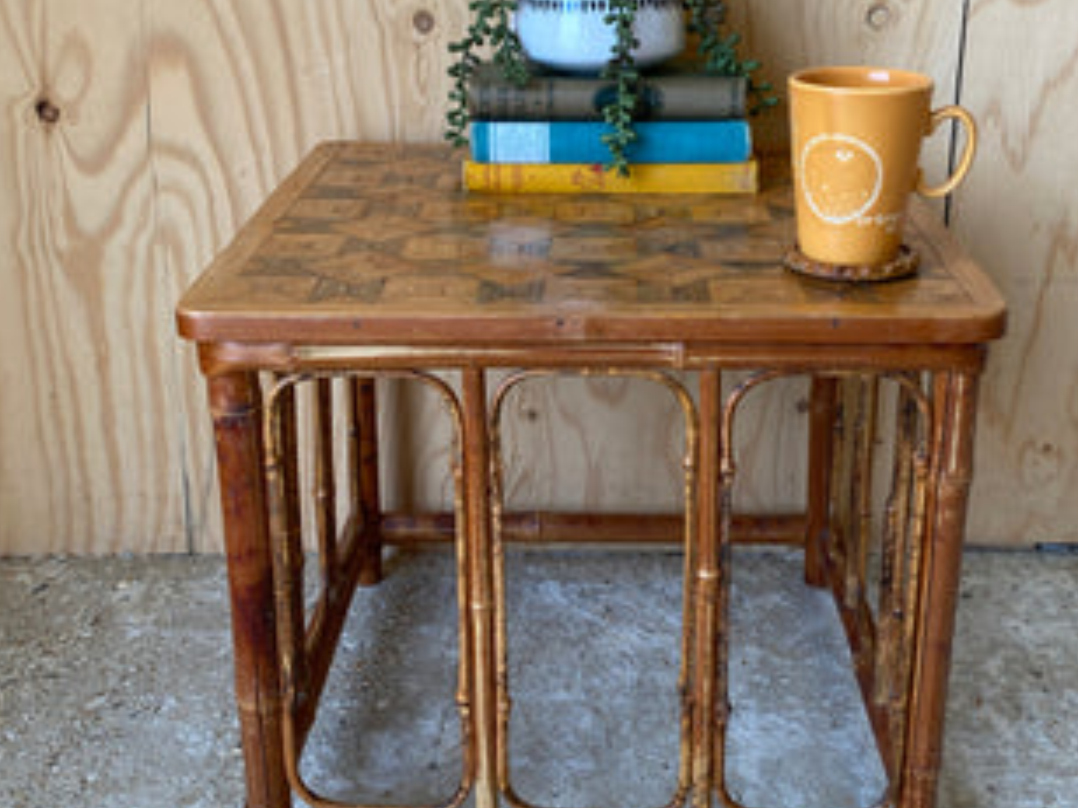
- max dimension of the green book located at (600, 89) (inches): 7
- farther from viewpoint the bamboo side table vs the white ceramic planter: white ceramic planter
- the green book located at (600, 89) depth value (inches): 50
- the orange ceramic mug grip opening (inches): 4
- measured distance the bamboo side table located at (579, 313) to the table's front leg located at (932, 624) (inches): 11
